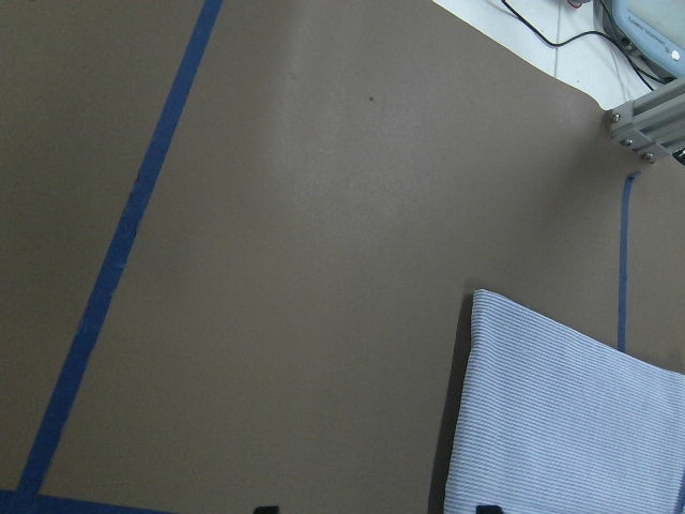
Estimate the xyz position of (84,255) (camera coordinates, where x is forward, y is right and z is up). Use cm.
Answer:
(24.8, -12.9, 0.2)

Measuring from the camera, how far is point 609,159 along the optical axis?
47.1 cm

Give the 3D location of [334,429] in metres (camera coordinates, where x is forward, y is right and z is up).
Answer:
(0.290, -0.005, -0.099)

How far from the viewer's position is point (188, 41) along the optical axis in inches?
11.78

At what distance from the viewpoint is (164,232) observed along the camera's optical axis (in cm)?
26.9

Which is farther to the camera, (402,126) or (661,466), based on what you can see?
(661,466)

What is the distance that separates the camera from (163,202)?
0.272 metres

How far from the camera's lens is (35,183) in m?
0.245

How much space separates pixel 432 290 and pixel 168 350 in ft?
0.581

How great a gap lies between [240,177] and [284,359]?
0.361 feet

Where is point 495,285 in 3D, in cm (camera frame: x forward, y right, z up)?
(37.2, 11.4, -1.9)

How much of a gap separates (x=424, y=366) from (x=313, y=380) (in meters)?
0.081

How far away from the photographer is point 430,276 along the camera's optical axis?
0.346m

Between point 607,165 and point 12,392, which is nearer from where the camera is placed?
point 12,392

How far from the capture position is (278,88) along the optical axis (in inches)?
12.64

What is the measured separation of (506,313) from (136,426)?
25.9 cm

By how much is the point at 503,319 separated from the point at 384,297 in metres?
0.102

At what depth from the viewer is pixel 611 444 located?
1.273 feet

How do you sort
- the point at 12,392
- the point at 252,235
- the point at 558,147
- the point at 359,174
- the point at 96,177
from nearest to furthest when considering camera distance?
1. the point at 12,392
2. the point at 96,177
3. the point at 252,235
4. the point at 359,174
5. the point at 558,147

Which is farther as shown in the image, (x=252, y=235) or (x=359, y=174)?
(x=359, y=174)

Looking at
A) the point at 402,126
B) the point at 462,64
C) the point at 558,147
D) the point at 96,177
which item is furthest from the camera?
the point at 558,147

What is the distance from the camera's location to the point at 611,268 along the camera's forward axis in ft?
1.439

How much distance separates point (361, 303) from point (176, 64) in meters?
0.181
